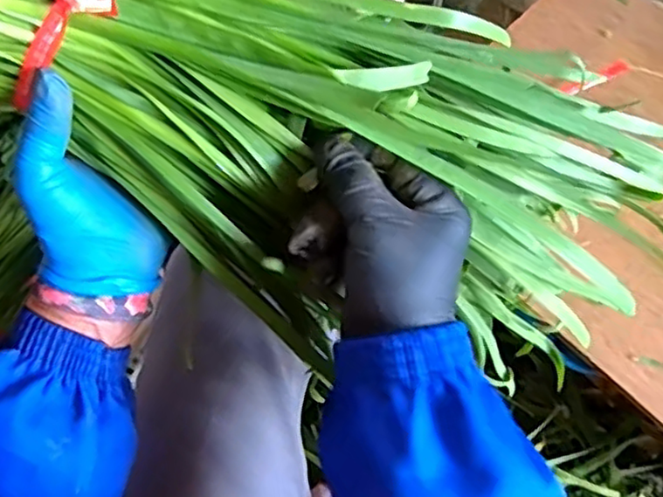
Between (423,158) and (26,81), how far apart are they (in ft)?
0.637

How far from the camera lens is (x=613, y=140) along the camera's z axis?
0.376 m

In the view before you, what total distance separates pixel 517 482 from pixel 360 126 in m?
0.169

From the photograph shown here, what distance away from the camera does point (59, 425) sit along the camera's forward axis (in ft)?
1.076

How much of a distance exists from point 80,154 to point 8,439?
0.145 meters

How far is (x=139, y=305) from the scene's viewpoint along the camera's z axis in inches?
13.93

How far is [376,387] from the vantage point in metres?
0.294

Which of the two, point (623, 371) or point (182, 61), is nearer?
point (182, 61)

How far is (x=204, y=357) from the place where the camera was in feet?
1.461

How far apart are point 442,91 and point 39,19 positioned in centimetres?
20.1

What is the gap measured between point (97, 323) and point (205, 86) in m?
0.139

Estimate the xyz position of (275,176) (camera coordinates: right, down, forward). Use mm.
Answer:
(-30, -39, 336)

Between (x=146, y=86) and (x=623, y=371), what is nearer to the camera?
(x=146, y=86)

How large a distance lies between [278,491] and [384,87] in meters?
0.301

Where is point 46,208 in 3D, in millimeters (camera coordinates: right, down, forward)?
(-145, -21, 321)

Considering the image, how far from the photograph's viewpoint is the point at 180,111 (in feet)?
1.047

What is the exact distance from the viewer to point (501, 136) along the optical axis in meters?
0.344

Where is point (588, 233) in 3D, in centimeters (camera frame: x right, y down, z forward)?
(24.0, -1.6, 62.9)

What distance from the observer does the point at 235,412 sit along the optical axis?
449 mm

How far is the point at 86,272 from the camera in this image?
0.335m
